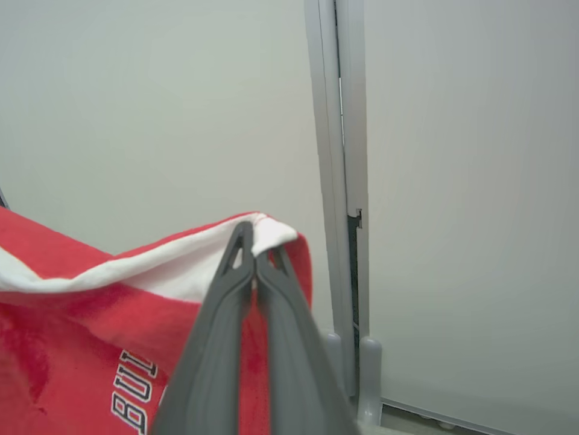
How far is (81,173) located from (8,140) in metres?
0.250

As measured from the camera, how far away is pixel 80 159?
608 millimetres

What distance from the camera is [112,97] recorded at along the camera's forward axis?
0.509 m

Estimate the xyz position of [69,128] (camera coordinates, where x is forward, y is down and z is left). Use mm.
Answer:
(582, -190, 469)

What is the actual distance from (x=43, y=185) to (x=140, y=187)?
0.345 metres

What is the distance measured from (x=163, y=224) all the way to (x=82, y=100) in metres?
0.289

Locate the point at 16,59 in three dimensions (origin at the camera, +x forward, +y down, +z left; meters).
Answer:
(0.543, -0.331, 0.569)

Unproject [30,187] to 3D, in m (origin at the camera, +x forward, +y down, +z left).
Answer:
(0.718, -0.080, 0.694)

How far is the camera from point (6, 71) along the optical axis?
561mm

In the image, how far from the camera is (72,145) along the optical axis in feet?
1.967

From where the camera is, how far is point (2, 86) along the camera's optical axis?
22.87 inches

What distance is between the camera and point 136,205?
24.02 inches

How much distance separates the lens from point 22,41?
1.718 ft

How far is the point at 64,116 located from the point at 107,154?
12.8 cm

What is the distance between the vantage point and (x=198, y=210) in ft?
1.810

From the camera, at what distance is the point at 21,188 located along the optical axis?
73.1 centimetres

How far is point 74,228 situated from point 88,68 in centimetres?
42.0
